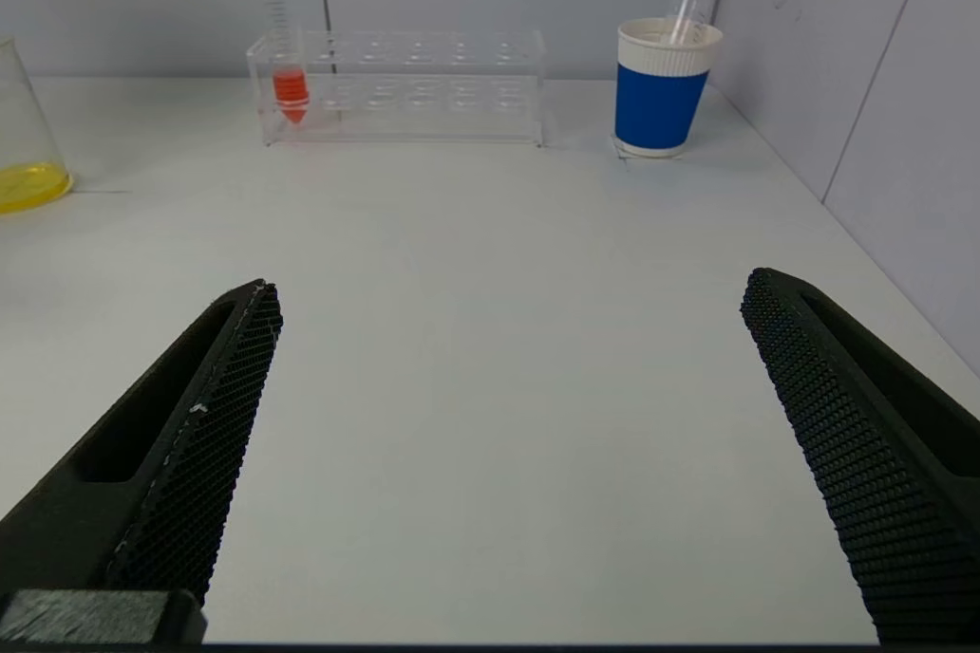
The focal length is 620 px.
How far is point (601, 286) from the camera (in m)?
0.368
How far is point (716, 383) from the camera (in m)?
0.304
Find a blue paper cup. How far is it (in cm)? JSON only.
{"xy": [664, 70], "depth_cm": 45.2}
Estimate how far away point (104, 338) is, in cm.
32.9
